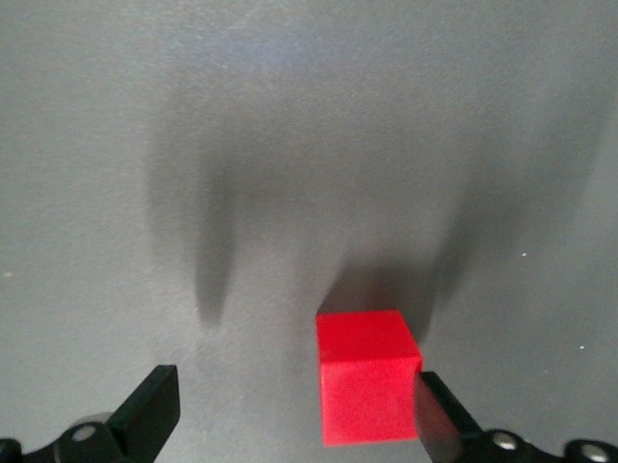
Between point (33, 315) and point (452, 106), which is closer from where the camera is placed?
point (452, 106)

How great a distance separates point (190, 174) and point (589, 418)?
204 mm

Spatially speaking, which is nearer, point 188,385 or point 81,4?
point 81,4

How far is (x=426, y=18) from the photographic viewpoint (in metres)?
0.132

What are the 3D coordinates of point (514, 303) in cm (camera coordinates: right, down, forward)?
(8.4, 3.0, 16.4)

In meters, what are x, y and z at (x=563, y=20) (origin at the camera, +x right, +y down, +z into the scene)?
(0.084, -0.070, 0.132)

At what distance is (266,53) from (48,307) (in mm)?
129

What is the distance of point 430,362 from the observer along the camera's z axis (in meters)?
0.171

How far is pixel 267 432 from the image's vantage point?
18.1 centimetres

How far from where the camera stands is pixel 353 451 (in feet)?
0.607

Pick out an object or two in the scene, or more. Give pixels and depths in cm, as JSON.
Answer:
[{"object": "red cube", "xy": [366, 377], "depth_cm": 13.6}]

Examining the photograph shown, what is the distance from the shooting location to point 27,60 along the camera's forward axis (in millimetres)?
134

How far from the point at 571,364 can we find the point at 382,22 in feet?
0.527

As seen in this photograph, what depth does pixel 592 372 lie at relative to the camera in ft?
0.571

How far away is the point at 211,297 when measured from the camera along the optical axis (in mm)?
161

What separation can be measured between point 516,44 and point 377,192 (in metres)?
0.067

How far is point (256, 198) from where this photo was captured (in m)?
0.149

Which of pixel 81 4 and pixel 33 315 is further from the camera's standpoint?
pixel 33 315
